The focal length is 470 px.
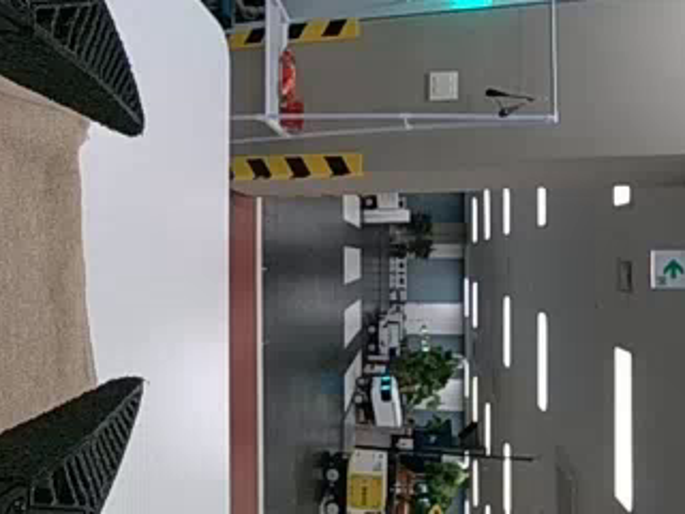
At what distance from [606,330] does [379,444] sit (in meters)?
3.545

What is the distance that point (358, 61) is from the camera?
6.902ft

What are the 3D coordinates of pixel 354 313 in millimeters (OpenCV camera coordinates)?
(184, 924, 7580)

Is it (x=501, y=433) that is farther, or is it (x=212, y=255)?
(x=501, y=433)

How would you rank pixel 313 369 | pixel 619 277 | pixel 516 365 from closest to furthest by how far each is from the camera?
pixel 619 277
pixel 313 369
pixel 516 365

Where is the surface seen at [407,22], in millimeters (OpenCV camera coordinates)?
(291, -1051, 2071)

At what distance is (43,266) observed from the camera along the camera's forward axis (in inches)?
11.71

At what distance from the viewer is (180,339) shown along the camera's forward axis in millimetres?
471

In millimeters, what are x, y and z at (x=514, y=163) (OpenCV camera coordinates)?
(746, -405, 2027)

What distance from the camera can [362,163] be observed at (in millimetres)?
2111

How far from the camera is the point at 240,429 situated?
2.900 m

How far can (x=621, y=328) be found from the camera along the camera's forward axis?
3.810m

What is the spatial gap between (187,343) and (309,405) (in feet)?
14.325

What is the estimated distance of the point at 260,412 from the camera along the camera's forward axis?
3.212m

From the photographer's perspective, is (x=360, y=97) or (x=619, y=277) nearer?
(x=360, y=97)

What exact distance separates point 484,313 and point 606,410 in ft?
14.194

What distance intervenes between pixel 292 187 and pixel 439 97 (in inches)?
35.88

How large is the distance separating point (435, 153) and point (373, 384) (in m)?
5.948

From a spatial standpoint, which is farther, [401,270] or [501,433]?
[401,270]

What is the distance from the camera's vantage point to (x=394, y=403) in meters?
7.123

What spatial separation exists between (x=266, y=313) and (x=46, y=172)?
10.328ft

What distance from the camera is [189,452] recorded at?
19.18 inches

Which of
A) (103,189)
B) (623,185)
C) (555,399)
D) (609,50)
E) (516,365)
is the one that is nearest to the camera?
(103,189)
